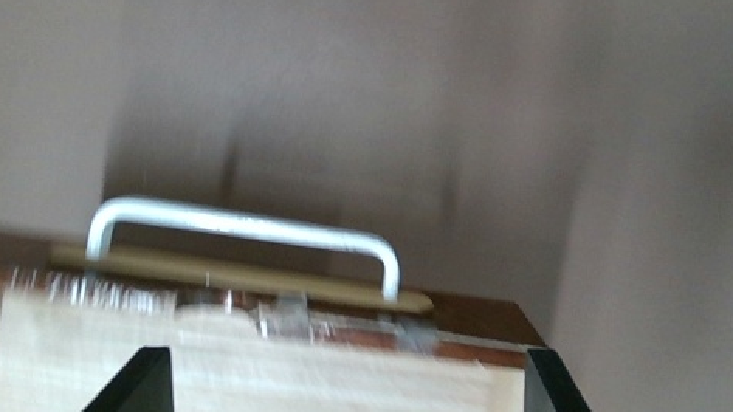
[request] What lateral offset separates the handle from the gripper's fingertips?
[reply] 14.3 cm to the left
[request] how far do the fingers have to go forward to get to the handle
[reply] About 21.6 cm
